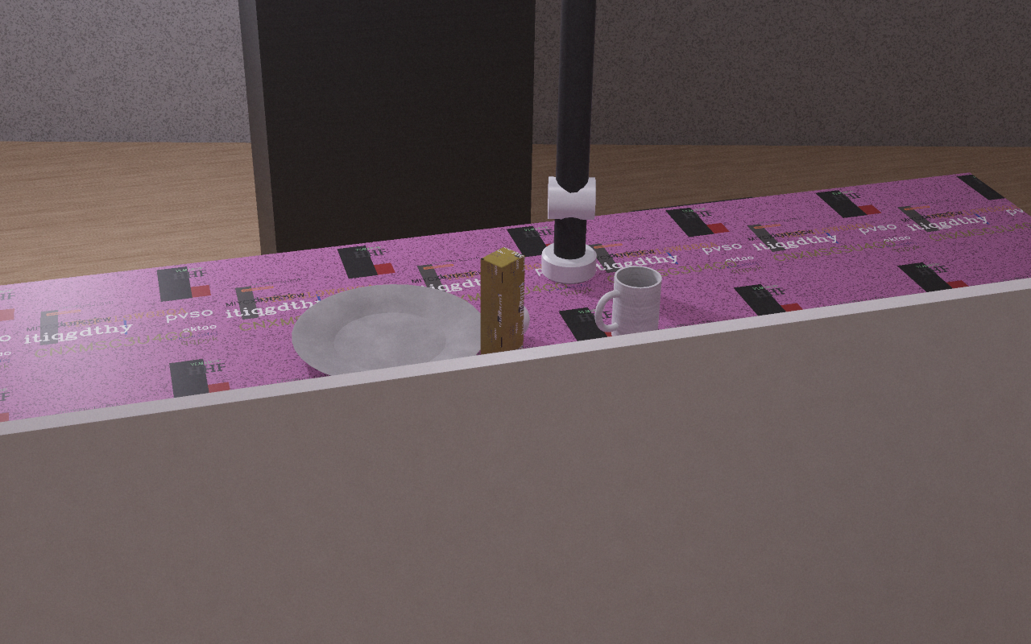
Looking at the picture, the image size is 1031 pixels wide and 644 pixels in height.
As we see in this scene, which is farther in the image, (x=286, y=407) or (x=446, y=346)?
(x=446, y=346)

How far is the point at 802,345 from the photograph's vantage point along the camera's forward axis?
1.341 metres

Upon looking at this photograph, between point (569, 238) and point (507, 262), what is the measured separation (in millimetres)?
326

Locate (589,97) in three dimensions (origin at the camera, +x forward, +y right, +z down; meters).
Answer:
(1.917, 0.104, -0.316)

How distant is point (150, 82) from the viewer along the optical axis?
4652 millimetres

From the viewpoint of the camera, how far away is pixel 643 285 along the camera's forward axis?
75.21 inches

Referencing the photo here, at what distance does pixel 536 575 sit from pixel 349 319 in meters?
0.651

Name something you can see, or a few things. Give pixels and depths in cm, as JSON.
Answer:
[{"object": "plate", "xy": [386, 328], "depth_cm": 191.2}]

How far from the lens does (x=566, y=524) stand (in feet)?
4.491

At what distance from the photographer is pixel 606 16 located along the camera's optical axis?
4565mm

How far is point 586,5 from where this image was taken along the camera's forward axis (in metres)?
1.844

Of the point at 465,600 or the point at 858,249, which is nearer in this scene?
the point at 465,600

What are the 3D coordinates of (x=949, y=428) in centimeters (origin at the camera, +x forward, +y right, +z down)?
(145.5, 46.3, 11.4)

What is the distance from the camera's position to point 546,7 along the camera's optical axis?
454.6cm

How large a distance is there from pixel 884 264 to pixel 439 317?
707mm

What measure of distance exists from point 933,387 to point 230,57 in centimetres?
361.8

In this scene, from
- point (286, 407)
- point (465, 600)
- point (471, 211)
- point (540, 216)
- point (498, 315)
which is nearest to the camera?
point (286, 407)

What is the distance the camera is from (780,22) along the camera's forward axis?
4586 millimetres
